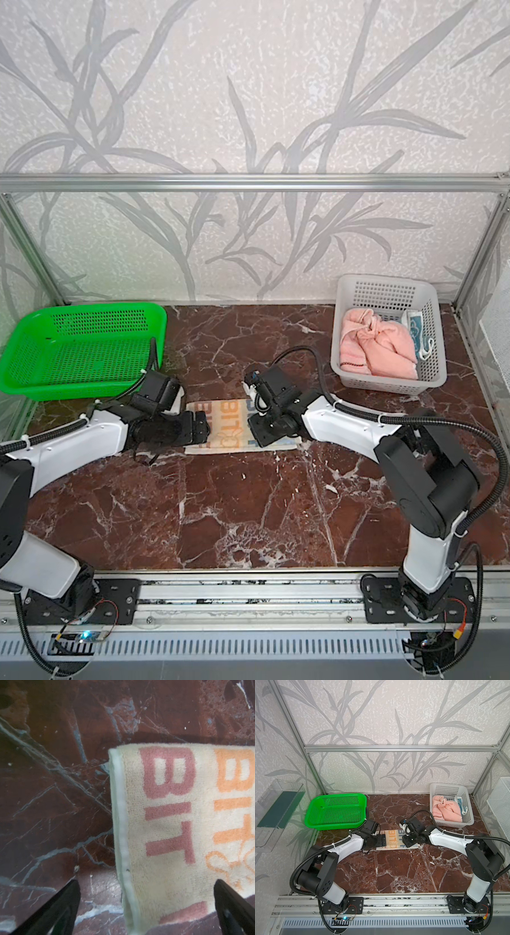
1. the cream towel at pixel (175,817) less than 8cm from the end effector fingertips
Yep
